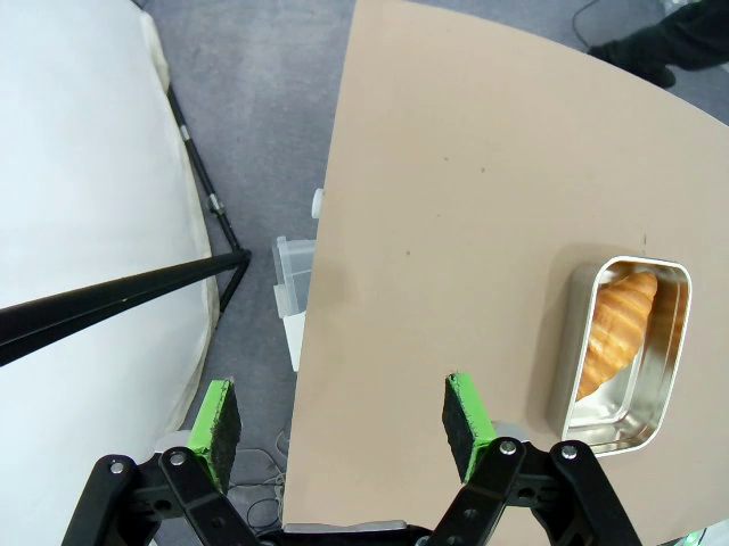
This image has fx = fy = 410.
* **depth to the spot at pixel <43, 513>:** 42.7 cm
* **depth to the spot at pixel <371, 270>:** 33.8 cm
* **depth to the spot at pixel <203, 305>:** 109.8 cm
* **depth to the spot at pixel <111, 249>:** 68.5 cm
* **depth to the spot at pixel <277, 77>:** 115.4 cm
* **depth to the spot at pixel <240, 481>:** 136.0 cm
